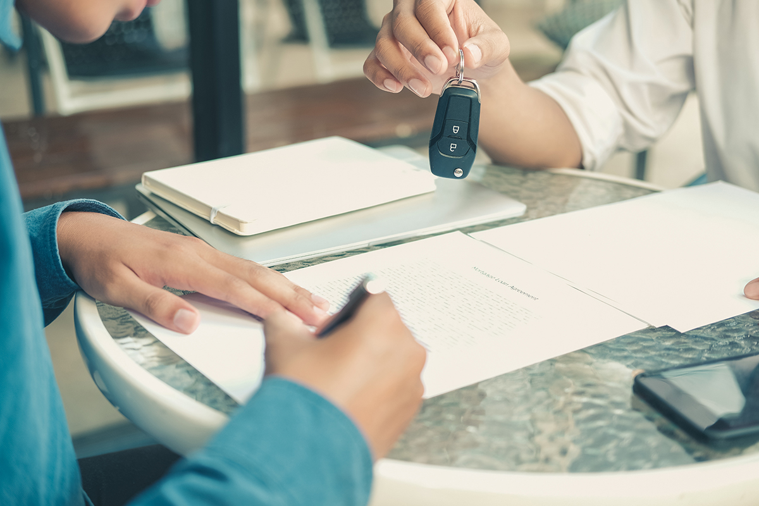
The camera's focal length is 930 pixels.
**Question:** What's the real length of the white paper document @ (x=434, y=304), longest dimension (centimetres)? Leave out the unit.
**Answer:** 29.8

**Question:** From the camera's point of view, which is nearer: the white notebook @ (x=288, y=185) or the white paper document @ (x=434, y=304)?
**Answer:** white paper document

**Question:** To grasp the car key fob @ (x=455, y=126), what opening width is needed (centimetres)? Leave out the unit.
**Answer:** 3.4

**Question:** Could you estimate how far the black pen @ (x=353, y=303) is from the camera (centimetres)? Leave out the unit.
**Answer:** 46.4

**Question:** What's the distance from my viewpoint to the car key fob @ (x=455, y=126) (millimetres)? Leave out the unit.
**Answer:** 694

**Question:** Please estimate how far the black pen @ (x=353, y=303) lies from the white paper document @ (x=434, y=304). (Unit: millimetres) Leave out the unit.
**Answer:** 119

